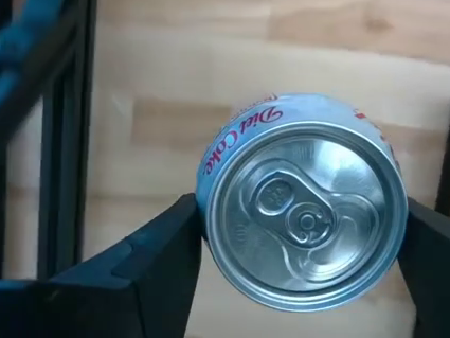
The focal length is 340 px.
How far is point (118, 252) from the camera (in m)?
0.067
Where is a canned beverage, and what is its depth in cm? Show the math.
Pixel: (300, 191)
Edge pixels: (270, 97), (333, 306)
Span in the image = √((333 − 270)² + (306 − 97)²) = 218 px
True span ≈ 6.1 cm
Distance from the camera = focal length × true span ÷ span in the image = 340 × 6.1 ÷ 218 = 9.5 cm
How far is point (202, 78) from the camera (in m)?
0.231
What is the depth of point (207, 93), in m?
0.233
